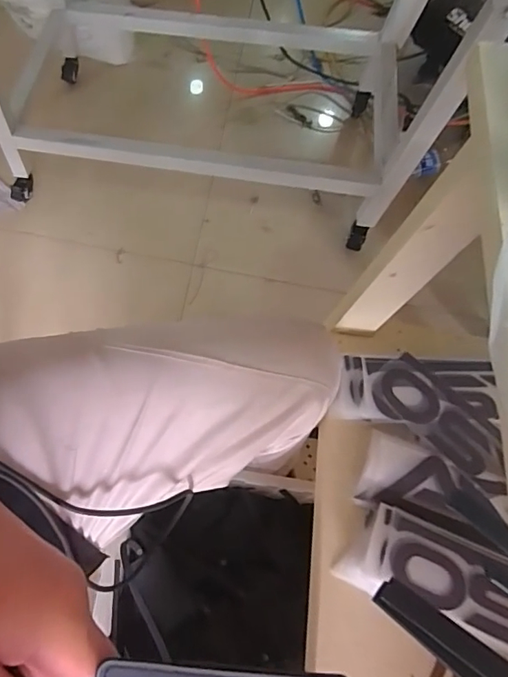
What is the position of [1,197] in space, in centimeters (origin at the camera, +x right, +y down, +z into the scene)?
(-66.5, -37.2, 105.6)

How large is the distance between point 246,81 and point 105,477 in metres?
1.364

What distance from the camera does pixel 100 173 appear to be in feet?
3.683

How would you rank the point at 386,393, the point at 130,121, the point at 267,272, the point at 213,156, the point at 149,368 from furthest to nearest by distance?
the point at 130,121 → the point at 267,272 → the point at 213,156 → the point at 386,393 → the point at 149,368

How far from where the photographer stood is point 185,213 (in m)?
1.166

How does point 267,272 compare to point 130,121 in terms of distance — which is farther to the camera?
point 130,121

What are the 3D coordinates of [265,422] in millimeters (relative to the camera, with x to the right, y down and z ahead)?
(0, 78, 476)

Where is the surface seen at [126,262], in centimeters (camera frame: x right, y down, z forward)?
(-33.0, -19.4, 107.9)

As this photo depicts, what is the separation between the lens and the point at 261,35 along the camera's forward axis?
1143 millimetres

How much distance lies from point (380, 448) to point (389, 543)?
99mm

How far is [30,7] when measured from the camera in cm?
107.5

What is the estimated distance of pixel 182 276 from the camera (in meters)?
1.103

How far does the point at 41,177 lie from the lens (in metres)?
1.071

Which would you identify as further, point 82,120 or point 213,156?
point 82,120

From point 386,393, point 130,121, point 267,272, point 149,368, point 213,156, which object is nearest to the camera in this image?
point 149,368

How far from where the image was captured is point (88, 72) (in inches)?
49.69

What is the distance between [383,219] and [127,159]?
0.591 meters

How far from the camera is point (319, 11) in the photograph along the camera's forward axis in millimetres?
1527

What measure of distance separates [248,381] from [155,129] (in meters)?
1.097

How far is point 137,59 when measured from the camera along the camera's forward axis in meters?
1.321

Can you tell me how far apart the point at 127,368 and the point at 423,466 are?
0.354 metres

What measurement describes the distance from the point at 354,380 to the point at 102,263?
70.7 cm

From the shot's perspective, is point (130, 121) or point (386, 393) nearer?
point (386, 393)
